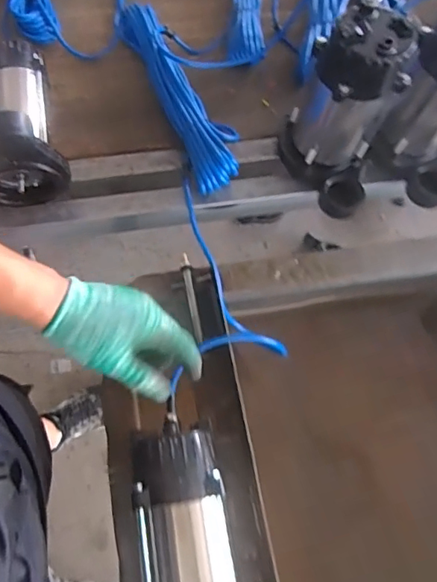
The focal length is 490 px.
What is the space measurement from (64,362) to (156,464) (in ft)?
3.05

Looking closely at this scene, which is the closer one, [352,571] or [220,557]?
[220,557]

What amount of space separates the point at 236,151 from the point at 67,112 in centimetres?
27.4

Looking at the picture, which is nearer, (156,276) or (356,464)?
(156,276)

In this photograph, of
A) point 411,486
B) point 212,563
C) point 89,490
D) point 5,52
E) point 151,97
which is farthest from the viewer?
point 89,490

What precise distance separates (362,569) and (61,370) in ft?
2.85

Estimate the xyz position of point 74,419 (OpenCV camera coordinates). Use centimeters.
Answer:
(-35.9, 30.0, 122.4)

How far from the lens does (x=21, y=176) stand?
1.976 feet

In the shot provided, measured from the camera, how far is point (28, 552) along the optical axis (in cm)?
41.6

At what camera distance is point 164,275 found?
63.5 centimetres

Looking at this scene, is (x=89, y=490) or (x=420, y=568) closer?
(x=420, y=568)

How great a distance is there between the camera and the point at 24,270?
1.349 ft

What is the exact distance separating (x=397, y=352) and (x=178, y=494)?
1.663 feet

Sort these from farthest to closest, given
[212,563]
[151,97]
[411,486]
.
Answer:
[411,486] → [151,97] → [212,563]

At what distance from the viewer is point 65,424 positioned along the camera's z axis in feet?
3.96

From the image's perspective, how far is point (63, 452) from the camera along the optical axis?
50.48 inches

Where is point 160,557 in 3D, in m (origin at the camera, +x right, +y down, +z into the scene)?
(-0.058, 0.234, 0.490)

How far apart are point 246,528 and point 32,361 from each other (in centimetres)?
94.6

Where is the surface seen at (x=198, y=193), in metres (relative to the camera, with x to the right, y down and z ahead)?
(-0.031, -0.142, 0.670)

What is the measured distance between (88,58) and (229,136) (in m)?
0.28

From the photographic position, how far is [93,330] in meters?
0.44

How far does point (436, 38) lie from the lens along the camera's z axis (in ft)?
1.79

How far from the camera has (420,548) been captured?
0.78m
